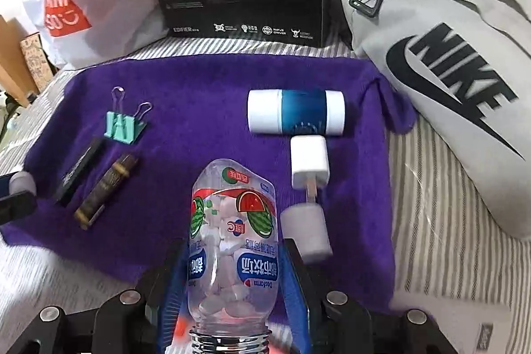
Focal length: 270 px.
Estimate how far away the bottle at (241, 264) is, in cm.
10.3
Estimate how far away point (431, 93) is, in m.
0.17
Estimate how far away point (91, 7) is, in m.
0.25
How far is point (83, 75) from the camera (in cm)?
29.0
